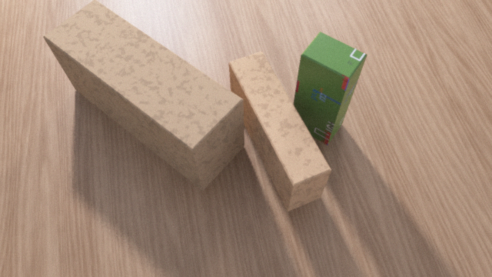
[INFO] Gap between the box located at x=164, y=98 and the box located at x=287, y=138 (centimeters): 0.6
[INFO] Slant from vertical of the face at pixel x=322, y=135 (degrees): 0
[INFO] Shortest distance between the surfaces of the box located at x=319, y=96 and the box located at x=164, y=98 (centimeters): 3.5
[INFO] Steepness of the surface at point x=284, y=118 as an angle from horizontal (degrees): 0
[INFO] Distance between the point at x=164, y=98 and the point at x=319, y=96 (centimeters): 8.8
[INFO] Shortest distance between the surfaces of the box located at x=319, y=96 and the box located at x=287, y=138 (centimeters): 0.6
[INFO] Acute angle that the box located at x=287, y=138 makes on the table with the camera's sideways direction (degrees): 67
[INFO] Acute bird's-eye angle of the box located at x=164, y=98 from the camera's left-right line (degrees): 39
